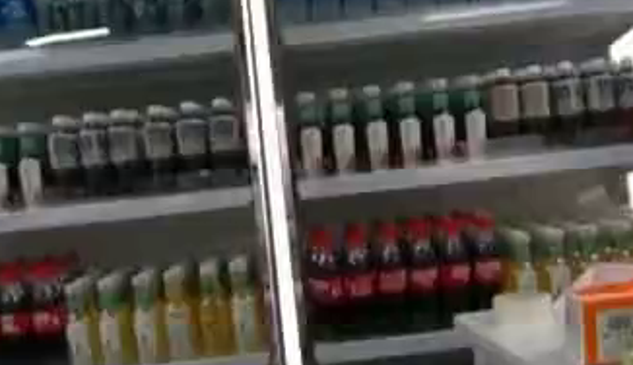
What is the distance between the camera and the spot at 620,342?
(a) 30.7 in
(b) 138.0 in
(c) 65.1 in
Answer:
a
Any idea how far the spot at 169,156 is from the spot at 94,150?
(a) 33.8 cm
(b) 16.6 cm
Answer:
b
